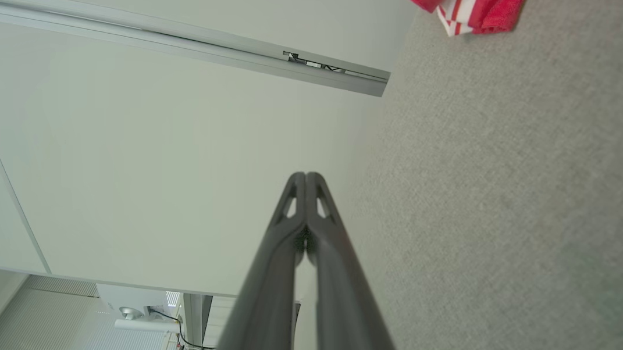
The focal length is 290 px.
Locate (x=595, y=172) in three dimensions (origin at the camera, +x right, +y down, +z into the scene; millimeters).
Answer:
(127, -1, 124)

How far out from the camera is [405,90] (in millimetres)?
322

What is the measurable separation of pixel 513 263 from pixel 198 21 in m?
0.688

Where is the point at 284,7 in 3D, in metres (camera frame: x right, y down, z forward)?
(-0.059, -0.359, 0.593)

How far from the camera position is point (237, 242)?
3.452 feet

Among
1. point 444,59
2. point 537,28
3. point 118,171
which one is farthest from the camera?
point 118,171

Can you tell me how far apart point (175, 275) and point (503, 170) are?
1255mm

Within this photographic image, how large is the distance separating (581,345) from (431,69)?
229 millimetres

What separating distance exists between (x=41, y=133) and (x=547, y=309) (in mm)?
1066

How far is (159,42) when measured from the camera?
619 mm

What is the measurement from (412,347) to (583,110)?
20.3cm

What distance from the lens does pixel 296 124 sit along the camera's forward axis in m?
0.764

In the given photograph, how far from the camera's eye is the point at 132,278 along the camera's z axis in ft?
3.757

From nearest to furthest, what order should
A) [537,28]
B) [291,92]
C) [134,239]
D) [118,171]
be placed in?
[537,28] < [291,92] < [118,171] < [134,239]

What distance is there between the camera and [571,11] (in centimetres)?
14.1

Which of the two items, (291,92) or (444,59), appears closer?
(444,59)

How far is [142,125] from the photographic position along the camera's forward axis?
749 mm

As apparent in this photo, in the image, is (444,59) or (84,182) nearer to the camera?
(444,59)

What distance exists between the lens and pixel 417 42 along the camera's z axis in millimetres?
313

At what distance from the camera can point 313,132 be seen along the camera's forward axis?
77.9cm

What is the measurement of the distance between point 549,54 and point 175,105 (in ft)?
2.458

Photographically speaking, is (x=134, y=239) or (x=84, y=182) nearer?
(x=84, y=182)

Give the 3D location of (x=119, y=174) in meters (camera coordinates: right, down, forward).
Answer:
(-0.575, -0.001, 0.841)
